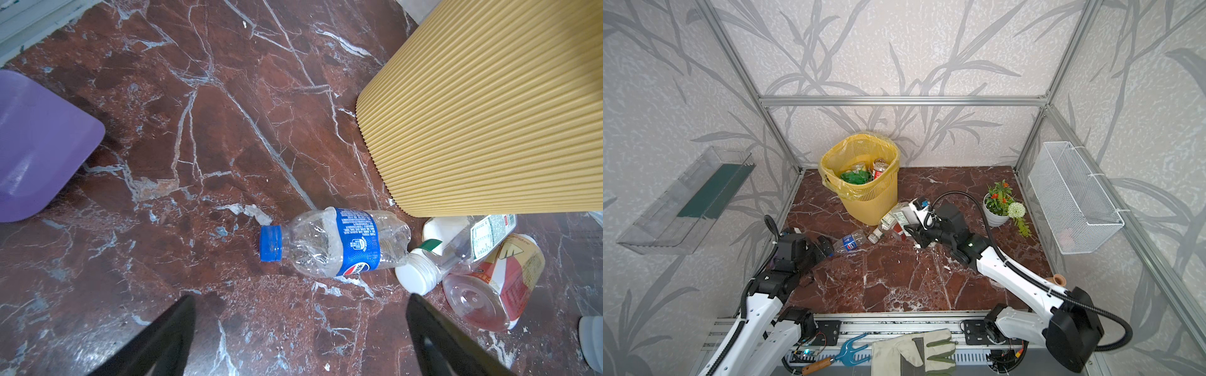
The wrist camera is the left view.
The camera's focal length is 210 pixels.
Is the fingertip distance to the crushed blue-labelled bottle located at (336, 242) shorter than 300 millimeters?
Yes
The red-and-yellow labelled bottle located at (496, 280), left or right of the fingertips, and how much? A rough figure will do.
About 23 centimeters right.
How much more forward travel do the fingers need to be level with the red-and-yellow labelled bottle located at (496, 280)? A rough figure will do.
11 centimeters in the pointing direction.
